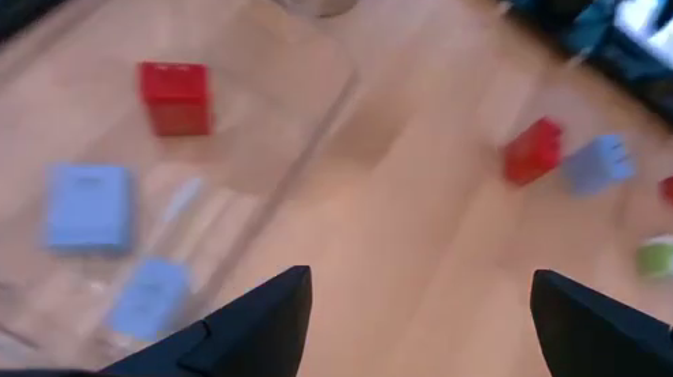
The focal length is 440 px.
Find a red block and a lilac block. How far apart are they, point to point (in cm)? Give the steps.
Red block: at (173, 83), depth ~ 30.2 cm
Lilac block: at (597, 166), depth ~ 43.1 cm
Difference in the image plane ~ 35.9 cm
Depth difference = 43.1 - 30.2 = 12.9 cm
Distance = sqrt(difference in the image plane**2 + depth difference**2) = sqrt(35.9**2 + 12.9**2) = 38.1 cm
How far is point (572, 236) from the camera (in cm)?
44.4
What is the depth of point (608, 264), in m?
0.446
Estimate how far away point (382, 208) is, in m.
0.387
